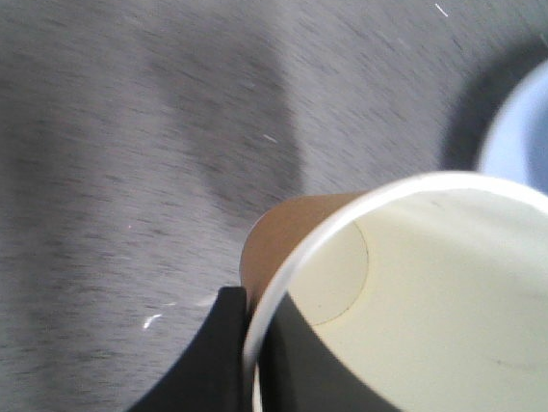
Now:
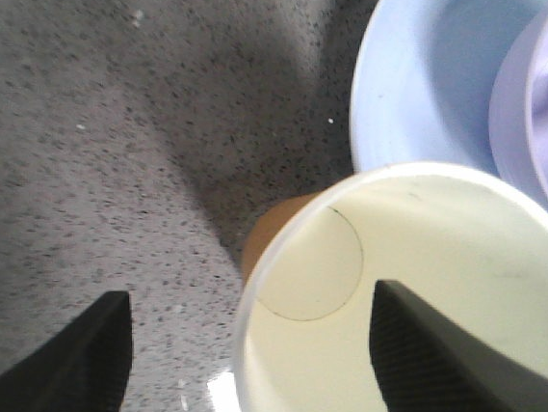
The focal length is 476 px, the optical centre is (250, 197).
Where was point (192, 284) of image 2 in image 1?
hidden
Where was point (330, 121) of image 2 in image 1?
hidden
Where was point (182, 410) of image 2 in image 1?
hidden
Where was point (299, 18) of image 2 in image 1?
[432, 92]
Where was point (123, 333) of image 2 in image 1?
on the gripper
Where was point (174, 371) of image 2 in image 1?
hidden
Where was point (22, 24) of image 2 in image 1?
[235, 53]
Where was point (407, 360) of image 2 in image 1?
on the gripper
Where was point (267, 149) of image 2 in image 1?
hidden
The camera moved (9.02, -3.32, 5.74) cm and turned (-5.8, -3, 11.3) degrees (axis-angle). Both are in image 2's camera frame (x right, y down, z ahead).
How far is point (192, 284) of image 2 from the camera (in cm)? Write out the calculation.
Same point in image 1: hidden, so can't triangulate
Estimated depth ~ 23.3 cm
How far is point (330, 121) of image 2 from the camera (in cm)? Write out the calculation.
Same point in image 1: hidden, so can't triangulate
Estimated depth ~ 24.0 cm
